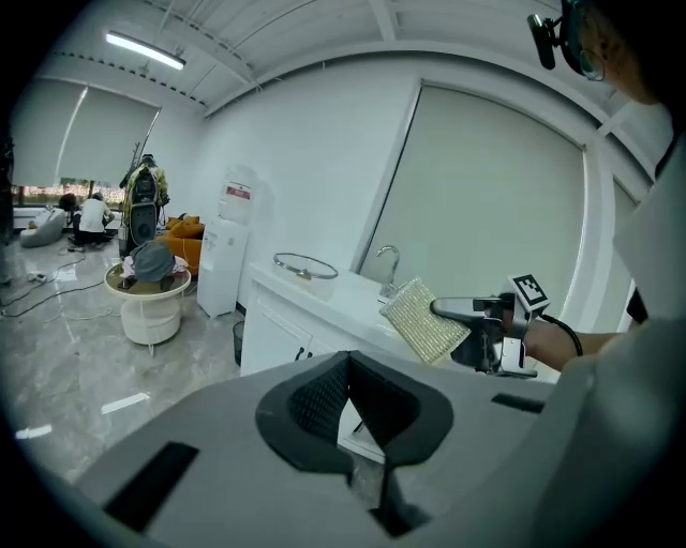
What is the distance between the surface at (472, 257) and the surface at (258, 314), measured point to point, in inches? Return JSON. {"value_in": 48.7}
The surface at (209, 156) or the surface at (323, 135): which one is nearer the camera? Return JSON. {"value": "surface at (323, 135)"}
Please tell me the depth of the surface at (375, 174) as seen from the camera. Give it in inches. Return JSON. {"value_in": 35.5}
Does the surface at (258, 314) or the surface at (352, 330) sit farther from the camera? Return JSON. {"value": "surface at (258, 314)"}
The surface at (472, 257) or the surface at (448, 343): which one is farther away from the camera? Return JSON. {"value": "surface at (472, 257)"}
